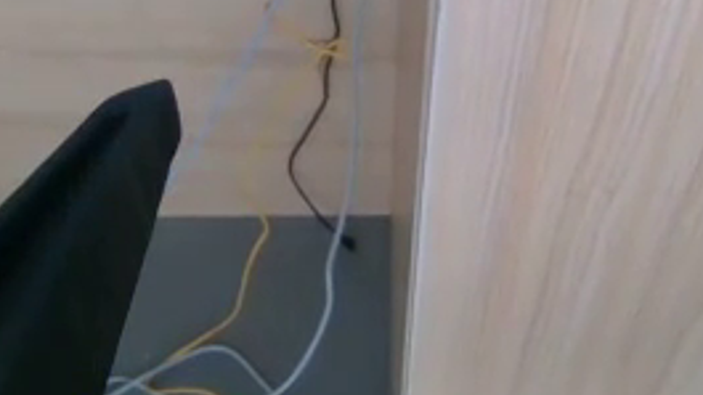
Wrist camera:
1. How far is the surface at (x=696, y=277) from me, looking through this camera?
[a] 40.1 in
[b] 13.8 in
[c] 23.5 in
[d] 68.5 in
c
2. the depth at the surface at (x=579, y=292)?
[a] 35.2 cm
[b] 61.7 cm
b
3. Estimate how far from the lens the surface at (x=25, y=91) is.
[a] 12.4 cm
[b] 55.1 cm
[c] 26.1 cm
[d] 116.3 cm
d
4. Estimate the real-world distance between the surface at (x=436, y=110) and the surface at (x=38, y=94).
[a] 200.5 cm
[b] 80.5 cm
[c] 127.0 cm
b
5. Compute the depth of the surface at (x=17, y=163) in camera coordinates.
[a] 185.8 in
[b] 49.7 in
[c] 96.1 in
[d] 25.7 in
b
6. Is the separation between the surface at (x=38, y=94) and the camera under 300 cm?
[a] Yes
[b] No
a
